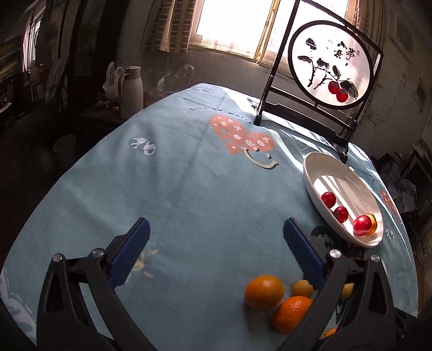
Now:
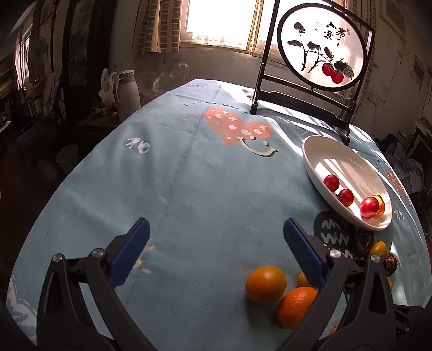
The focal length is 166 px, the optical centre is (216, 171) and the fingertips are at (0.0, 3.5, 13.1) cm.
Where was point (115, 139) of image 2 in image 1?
[121, 137]
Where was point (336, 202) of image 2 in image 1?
[332, 218]
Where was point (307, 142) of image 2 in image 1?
[308, 158]
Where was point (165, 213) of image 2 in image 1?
[169, 217]
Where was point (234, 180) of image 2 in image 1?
[237, 190]
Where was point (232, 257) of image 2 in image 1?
[233, 265]
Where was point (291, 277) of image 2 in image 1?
[287, 287]
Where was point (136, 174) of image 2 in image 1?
[141, 175]
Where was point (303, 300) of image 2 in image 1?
[299, 308]
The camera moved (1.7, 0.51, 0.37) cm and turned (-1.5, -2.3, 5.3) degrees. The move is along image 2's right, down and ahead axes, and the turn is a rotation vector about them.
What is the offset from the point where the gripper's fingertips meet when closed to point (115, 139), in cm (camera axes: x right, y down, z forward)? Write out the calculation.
In image 1: (121, 137)
Lens distortion: too large to triangulate
Depth by eye: about 24.6 cm
Right of the camera: about -17.3 cm
Down from the camera: about -5.4 cm
From the fingertips = (right, down, depth) - fingertips = (-17.3, -5.4, 24.6) - (0.0, 3.5, 13.1) = (-17.3, -8.9, 11.5) cm
Between the fingers? no
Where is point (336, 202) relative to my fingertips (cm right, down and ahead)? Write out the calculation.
In image 1: (332, 218)
Lens distortion: too large to triangulate
Depth by eye: about 18.5 cm
Right of the camera: about 16.9 cm
Down from the camera: about 4.3 cm
From the fingertips = (right, down, depth) - fingertips = (16.9, 4.3, 18.5) - (0.0, 3.5, 13.1) = (16.9, 0.8, 5.4) cm
Between the fingers? no
